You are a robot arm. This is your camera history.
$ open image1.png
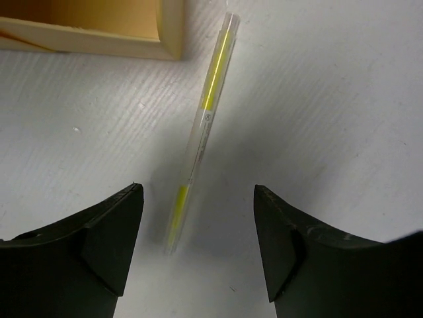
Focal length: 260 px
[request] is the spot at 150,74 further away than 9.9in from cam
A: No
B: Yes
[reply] A: No
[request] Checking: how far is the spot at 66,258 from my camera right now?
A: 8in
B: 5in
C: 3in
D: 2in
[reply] C: 3in
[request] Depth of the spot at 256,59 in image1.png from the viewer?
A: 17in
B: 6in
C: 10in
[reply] B: 6in
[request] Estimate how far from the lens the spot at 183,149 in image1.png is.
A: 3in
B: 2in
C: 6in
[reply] C: 6in
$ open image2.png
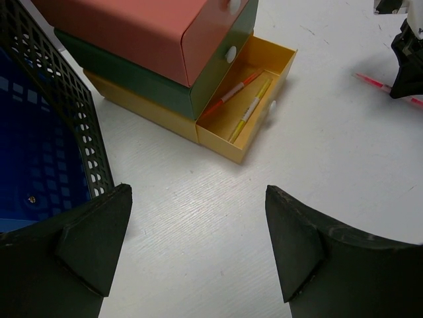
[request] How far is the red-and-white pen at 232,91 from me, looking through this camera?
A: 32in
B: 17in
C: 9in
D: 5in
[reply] B: 17in
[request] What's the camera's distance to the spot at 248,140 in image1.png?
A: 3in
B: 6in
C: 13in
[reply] B: 6in
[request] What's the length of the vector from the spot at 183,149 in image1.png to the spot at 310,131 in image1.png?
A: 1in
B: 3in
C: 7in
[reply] B: 3in
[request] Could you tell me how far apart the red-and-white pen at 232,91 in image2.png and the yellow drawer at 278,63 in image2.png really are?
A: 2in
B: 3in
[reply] B: 3in
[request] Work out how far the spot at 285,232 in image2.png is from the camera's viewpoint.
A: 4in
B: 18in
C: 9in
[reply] A: 4in
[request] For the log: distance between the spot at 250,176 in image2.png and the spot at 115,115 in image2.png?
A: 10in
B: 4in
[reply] A: 10in
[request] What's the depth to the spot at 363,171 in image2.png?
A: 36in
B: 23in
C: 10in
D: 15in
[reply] D: 15in
